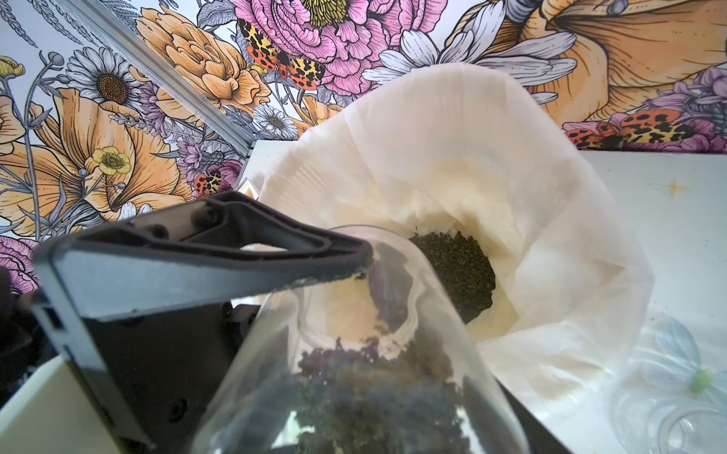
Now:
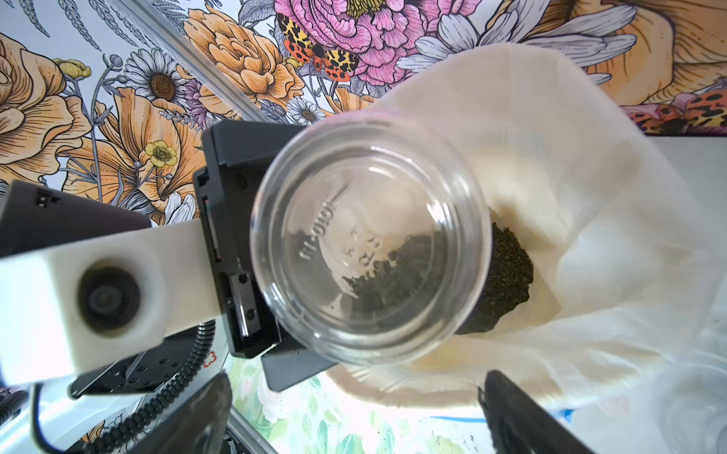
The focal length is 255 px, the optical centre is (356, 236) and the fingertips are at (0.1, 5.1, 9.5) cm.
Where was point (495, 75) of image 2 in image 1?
[450, 94]
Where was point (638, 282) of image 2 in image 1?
[582, 293]
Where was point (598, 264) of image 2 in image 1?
[548, 276]
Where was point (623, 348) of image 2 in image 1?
[569, 362]
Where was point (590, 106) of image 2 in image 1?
[535, 128]
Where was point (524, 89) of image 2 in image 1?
[477, 107]
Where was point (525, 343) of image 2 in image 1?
[486, 356]
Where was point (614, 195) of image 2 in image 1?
[559, 211]
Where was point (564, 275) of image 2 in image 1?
[520, 284]
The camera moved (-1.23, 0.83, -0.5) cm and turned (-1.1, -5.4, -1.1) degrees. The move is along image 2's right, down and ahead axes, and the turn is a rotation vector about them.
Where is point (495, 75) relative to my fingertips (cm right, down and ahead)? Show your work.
Match in image 1: (450, 94)
Lens distortion: small
With the camera's turn undone = (450, 94) rotated by (1.1, 5.4, 1.1) degrees = (483, 84)
Parallax in x = 483 − 495 = -12 px
Pixels from centre = 483 − 356 = 127 px
Depth = (focal length × move right − pixels from centre × move ahead) ÷ parallax = (255 × (-1.23) − 127 × (-0.5)) ÷ (-12) = (-313.65 − (-63.5)) ÷ (-12) = -250.15 ÷ (-12) = 20.8 cm
Right of the camera ≈ 11.3 cm
Down from the camera ≈ -12.3 cm
From the fingertips = (right, down, depth) − fingertips = (11.3, -12.3, 20.8) − (0.1, 5.1, 9.5) = (11.2, -17.4, 11.3) cm
Between the fingers? no
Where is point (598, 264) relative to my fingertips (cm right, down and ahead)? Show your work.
Match in image 1: (548, 276)
Lens distortion: small
With the camera's turn undone = (548, 276) rotated by (1.1, 5.4, 1.1) degrees = (587, 278)
Parallax in y = 278 − 264 = 14 px
Pixels from centre = 278 − 236 = 42 px
Depth = (focal length × move down − pixels from centre × move ahead) ÷ parallax = (255 × 0.83 − 42 × (-0.5)) ÷ 14 = (211.65 − (-21)) ÷ 14 = 232.65 ÷ 14 = 16.6 cm
Right of the camera = (x − centre x) × depth ÷ focal length = (598 − 356) × 16.6 ÷ 255 = 15.8 cm
Down from the camera = (y − centre y) × depth ÷ focal length = (264 − 236) × 16.6 ÷ 255 = 1.8 cm
From the fingertips = (right, down, depth) − fingertips = (15.8, 1.8, 16.6) − (0.1, 5.1, 9.5) = (15.7, -3.3, 7.1) cm
Between the fingers? no
